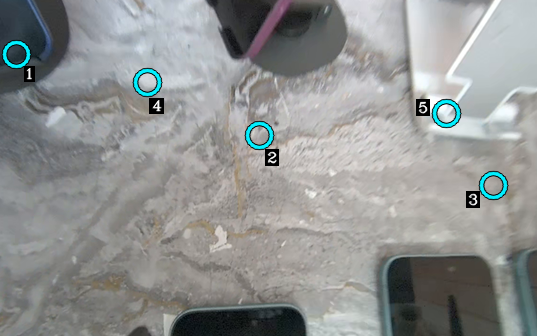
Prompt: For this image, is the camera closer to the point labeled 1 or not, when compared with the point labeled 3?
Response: Yes

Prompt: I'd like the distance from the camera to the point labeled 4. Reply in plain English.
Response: Close to 20.5 cm.

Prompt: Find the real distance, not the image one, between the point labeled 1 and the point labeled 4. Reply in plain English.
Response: roughly 6.4 cm

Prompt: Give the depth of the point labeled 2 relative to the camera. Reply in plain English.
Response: Maybe 20.5 cm.

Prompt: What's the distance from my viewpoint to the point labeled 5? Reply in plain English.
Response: The camera is 20.6 cm from the point labeled 5.

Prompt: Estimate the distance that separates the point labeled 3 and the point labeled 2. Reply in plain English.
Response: They're about 16.5 cm apart.

